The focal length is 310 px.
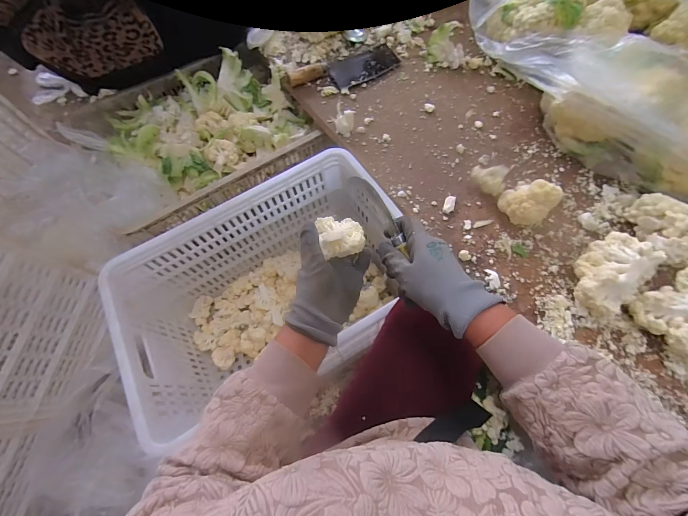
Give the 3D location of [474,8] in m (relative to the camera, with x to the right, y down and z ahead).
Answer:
(0.282, -0.538, 0.664)

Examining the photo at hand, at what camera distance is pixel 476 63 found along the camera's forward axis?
2.286 feet

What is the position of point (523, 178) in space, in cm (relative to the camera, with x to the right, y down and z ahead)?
(34.2, -15.2, 58.7)

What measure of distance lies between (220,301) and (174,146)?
0.367 m

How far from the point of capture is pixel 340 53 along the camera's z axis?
0.738 metres

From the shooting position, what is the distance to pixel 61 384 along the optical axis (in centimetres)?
62.0

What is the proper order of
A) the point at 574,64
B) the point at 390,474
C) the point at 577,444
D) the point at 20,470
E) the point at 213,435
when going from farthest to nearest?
the point at 20,470 → the point at 574,64 → the point at 213,435 → the point at 577,444 → the point at 390,474

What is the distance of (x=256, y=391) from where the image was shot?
0.981 feet

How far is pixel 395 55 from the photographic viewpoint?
0.723 metres

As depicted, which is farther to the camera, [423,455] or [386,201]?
[386,201]

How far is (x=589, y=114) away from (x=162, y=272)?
2.774 ft

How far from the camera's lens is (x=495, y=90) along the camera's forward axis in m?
0.672

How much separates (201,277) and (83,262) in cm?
24.4

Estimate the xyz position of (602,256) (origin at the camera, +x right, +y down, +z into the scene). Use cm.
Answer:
(40.3, -0.2, 48.0)

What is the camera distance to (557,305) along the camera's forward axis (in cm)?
49.2

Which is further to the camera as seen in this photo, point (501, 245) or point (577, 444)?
point (501, 245)

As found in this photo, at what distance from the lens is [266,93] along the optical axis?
0.746 meters

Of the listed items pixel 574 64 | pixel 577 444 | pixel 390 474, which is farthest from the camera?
pixel 574 64

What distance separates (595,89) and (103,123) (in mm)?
1033

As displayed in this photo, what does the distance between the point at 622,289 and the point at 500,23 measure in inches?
22.59

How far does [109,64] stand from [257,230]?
0.476m

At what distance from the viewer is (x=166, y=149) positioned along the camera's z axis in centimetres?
66.2

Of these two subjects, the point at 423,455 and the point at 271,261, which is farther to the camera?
the point at 271,261
